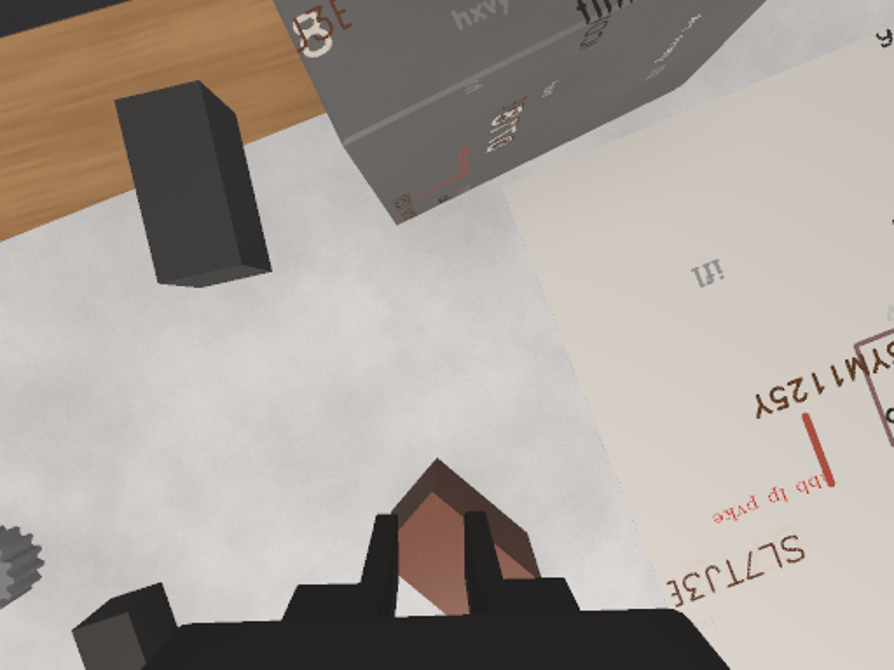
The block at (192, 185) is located 138 mm from the end effector's fingertips.
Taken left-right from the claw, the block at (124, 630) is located 110 mm left.
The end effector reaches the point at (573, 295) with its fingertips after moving 55 mm right, 71 mm up and 56 mm forward.
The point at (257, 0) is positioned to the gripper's left.
